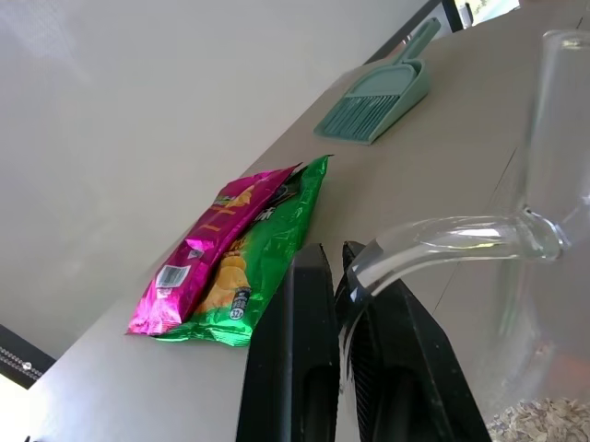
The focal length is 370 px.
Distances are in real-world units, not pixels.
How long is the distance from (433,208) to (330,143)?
23.6 cm

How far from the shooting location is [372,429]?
0.065m

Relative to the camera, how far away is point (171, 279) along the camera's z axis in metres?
0.322

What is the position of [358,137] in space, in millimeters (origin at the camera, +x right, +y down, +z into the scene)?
(71, -97, 418)

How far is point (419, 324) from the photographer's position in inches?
2.64

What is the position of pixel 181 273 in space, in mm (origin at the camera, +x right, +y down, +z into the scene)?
(-101, 45, 321)

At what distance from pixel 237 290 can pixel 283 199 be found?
112mm

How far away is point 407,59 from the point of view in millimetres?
440

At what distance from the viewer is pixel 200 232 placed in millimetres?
348

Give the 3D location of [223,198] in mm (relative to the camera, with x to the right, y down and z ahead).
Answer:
(-87, -28, 438)

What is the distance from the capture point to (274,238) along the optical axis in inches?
11.78

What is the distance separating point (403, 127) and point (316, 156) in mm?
117

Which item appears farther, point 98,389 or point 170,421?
point 98,389

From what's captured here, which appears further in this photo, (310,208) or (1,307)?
(1,307)

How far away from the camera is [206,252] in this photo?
0.326 metres

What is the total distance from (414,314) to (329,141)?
0.425 metres

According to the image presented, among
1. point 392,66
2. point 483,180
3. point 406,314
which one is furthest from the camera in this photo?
point 392,66

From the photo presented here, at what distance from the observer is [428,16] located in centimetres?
107.6

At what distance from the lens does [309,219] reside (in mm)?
331

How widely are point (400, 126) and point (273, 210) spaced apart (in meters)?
0.170

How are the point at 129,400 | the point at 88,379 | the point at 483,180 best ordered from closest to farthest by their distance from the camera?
1. the point at 483,180
2. the point at 129,400
3. the point at 88,379

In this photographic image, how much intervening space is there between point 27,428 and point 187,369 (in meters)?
0.218

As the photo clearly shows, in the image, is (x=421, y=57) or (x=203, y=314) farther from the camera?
(x=421, y=57)
